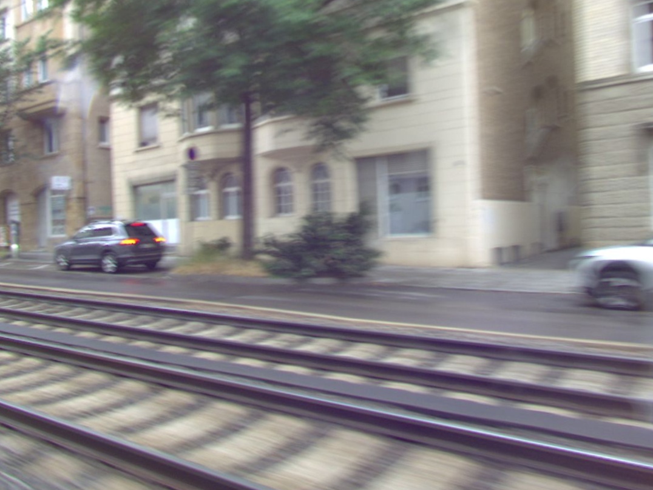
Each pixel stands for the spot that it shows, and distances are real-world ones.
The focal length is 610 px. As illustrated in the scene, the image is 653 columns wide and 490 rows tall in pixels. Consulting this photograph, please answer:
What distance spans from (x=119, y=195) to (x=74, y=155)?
4.06 meters

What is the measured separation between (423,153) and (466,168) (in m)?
1.54

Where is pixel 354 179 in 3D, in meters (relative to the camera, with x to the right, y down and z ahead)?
(0.88, -2.05, 19.37)

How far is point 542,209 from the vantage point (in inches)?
868

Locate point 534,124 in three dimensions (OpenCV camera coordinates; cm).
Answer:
(768, -433, 2257)

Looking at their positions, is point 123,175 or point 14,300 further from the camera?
point 123,175

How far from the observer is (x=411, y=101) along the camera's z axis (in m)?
17.8

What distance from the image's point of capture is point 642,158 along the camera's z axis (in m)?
14.4

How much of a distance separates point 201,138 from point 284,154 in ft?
13.2

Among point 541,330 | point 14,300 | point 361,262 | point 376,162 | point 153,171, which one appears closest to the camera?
point 541,330

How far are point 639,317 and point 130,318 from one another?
27.4ft

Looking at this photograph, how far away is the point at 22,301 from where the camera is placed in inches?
503

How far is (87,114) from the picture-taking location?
28.5 m

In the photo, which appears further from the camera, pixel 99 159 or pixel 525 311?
pixel 99 159

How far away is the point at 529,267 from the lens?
18158 mm

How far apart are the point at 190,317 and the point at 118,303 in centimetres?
242

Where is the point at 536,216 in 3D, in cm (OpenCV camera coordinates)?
(733, -97, 2148)

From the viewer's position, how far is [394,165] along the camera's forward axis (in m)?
18.6

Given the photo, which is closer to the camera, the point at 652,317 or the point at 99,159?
the point at 652,317

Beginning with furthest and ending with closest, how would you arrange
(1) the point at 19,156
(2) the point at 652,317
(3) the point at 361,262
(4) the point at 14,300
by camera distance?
(1) the point at 19,156
(3) the point at 361,262
(4) the point at 14,300
(2) the point at 652,317

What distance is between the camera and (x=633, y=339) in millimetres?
10313

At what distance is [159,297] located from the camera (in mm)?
11706

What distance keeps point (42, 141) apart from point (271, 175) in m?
15.4
